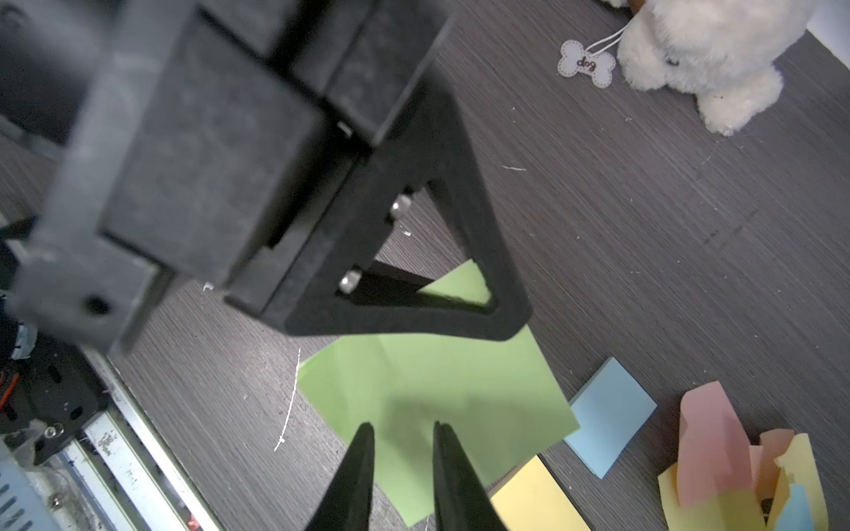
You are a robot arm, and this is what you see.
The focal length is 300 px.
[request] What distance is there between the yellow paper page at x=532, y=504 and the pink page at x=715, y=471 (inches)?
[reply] About 5.8 in.
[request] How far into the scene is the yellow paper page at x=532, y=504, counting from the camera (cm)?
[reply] 23.5 cm, roughly.
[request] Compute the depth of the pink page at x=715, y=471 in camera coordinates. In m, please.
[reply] The pink page at x=715, y=471 sits about 0.235 m away.
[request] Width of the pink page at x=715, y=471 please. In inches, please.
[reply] Something like 2.2 in.
